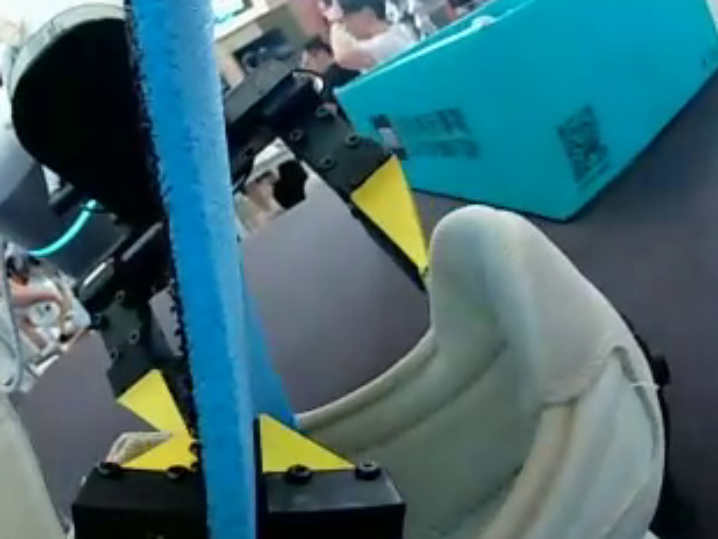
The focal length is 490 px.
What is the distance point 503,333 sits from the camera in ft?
0.35

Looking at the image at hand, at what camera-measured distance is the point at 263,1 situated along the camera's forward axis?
20.795ft

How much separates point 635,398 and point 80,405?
56.4cm

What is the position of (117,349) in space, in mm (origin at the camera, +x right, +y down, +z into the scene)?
(-89, 31, 165)

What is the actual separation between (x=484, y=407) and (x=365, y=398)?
0.105ft

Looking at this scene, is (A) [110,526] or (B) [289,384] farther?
(B) [289,384]

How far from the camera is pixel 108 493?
7.0 centimetres

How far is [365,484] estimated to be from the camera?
82 millimetres

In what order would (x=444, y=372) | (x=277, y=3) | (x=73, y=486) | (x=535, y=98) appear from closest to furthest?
(x=444, y=372), (x=535, y=98), (x=73, y=486), (x=277, y=3)

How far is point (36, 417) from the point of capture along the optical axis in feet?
1.72

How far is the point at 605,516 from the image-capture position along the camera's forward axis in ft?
0.26

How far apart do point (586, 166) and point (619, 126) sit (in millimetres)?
48

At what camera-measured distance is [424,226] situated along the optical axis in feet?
1.49

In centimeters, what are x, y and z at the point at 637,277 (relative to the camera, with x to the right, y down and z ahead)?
(15.2, 0.7, 23.3)

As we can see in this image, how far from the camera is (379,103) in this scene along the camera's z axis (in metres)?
0.49

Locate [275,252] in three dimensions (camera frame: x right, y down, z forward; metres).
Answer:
(-0.112, -0.023, 0.652)

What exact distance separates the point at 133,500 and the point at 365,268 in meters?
0.38

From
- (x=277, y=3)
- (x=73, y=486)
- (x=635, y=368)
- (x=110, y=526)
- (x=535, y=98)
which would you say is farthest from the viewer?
(x=277, y=3)

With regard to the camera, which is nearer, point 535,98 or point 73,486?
point 535,98

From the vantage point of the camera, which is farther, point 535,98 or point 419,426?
point 535,98

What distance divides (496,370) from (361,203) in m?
0.07

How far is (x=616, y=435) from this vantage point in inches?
3.30

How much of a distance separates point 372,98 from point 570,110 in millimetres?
254
